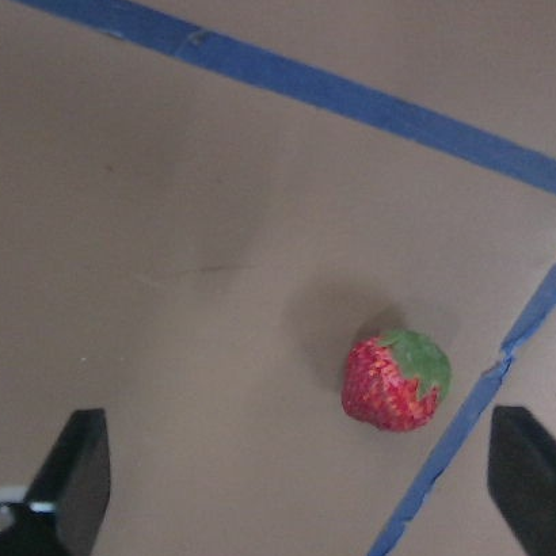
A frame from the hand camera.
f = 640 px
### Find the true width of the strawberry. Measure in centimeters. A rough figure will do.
3

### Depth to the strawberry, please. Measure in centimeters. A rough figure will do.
19

